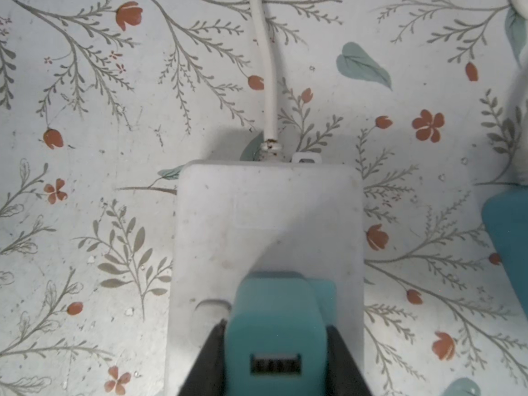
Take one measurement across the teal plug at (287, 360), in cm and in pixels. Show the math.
Actual size ≈ 2.5 cm
Opposite edges: (224, 359), (327, 362)
Apparent size = sqrt((327 - 224)^2 + (362 - 359)^2) = 103 px
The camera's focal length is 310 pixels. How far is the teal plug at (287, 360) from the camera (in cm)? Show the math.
Distance = focal length * actual size / apparent size = 310 * 2.5 / 103 = 7.5 cm
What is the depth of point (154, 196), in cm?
15.7
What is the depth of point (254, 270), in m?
0.122
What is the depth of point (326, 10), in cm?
16.9
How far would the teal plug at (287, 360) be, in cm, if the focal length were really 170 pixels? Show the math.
Distance = focal length * actual size / apparent size = 170 * 2.5 / 103 = 4.1 cm
